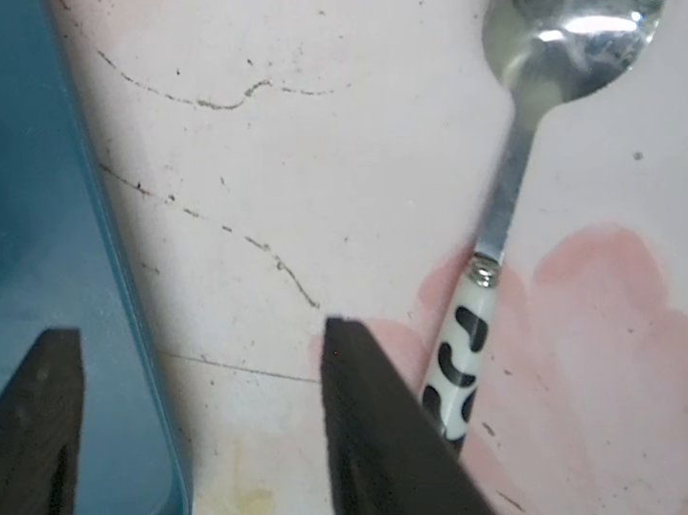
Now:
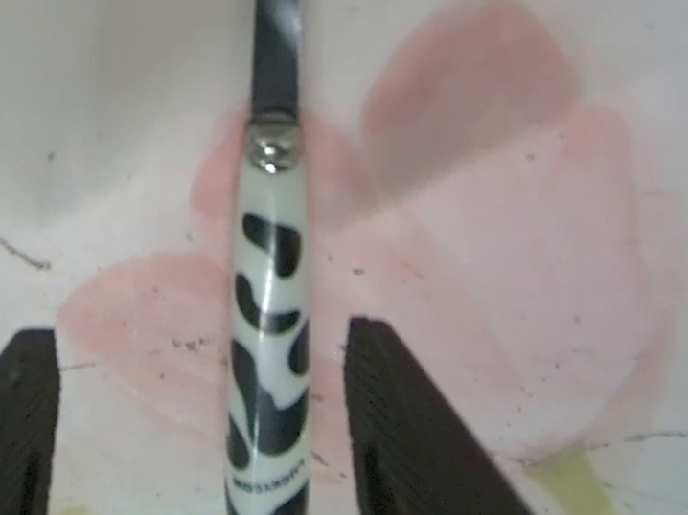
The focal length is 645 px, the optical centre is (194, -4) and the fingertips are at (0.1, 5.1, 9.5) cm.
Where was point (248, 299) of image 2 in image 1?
[447, 359]
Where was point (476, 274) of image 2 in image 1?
[583, 399]
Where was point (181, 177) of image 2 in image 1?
[416, 276]
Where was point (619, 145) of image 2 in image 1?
[686, 341]
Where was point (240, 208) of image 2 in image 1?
[454, 303]
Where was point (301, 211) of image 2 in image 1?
[490, 316]
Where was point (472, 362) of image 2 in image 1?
[568, 465]
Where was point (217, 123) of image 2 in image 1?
[446, 252]
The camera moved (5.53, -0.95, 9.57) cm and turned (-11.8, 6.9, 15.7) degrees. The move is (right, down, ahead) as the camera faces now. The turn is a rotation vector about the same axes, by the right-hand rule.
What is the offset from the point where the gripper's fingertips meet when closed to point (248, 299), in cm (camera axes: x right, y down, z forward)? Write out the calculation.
In image 1: (447, 359)
Lens distortion: small, but non-square pixels can throw off triangulation
Depth by eye ≈ 10.2 cm
Right of the camera ≈ 0.8 cm
Down from the camera ≈ 4.5 cm
Offset = (right, down, depth) - fingertips = (0.8, 4.5, 10.2) - (0.1, 5.1, 9.5) = (0.7, -0.6, 0.7) cm
Between the fingers? maybe
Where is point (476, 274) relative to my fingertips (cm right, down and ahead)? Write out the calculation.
In image 1: (583, 399)
Lens distortion: small, but non-square pixels can throw off triangulation
Depth by eye ≈ 11.1 cm
Right of the camera ≈ 4.9 cm
Down from the camera ≈ 4.5 cm
Offset = (right, down, depth) - fingertips = (4.9, 4.5, 11.1) - (0.1, 5.1, 9.5) = (4.8, -0.6, 1.6) cm
Between the fingers? no
